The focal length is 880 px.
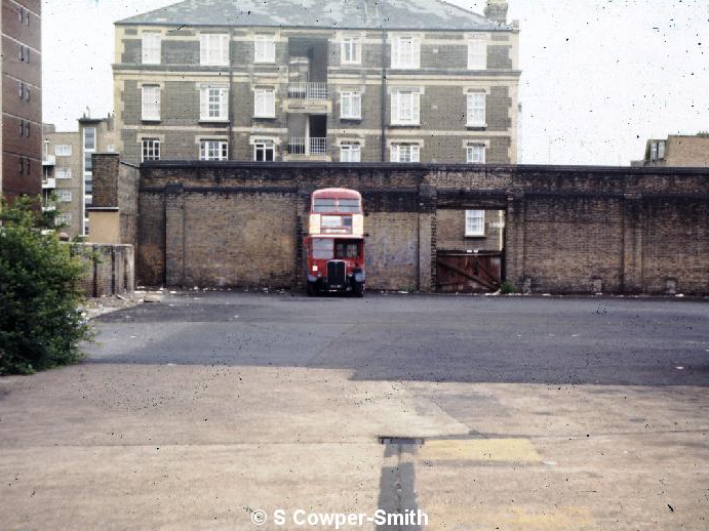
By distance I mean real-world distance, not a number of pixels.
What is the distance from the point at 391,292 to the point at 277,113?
1917cm

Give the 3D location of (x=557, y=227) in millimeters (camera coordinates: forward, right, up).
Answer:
(37706, 8650, 1639)

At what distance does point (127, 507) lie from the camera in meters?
5.71

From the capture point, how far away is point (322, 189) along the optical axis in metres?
36.9

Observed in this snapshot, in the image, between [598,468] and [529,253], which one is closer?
[598,468]

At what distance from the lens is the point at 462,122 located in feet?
172

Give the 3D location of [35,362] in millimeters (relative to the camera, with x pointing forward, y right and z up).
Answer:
(12544, -4565, -1387)

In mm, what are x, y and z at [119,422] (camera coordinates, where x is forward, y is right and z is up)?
(8556, -2290, -1535)

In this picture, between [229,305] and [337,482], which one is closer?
[337,482]

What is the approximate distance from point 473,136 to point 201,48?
16877 mm

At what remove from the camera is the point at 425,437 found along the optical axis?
321 inches

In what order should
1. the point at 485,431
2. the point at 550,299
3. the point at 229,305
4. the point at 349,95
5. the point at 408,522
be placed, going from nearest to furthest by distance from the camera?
the point at 408,522
the point at 485,431
the point at 229,305
the point at 550,299
the point at 349,95

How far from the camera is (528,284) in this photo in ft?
124

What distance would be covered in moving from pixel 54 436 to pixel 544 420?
4774mm

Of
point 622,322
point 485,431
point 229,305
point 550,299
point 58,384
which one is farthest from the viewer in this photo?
point 550,299

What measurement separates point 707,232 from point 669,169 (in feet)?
10.2

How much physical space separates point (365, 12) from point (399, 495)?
165 feet

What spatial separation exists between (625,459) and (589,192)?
31619 mm

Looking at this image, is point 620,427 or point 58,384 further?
point 58,384

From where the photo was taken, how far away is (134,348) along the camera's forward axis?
15291 millimetres

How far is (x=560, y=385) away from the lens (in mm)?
11416

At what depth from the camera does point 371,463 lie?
7.03m

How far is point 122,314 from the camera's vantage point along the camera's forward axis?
23.2 meters
